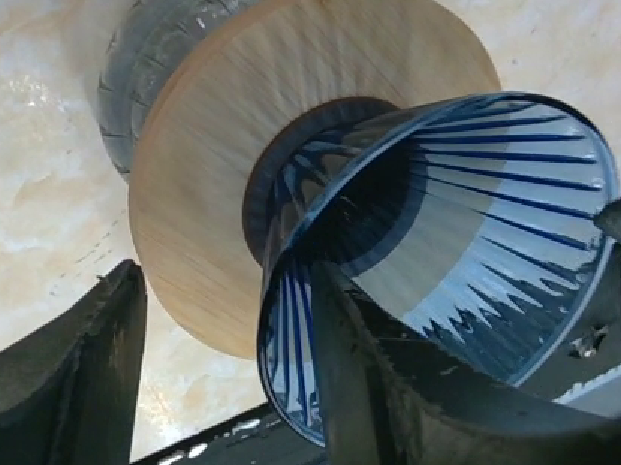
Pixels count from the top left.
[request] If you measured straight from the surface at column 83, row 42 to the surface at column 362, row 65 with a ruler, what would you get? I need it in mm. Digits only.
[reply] 123
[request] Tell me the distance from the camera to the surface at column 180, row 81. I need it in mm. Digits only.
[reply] 153
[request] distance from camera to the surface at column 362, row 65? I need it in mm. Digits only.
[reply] 173
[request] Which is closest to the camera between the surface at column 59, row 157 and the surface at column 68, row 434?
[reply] surface at column 68, row 434
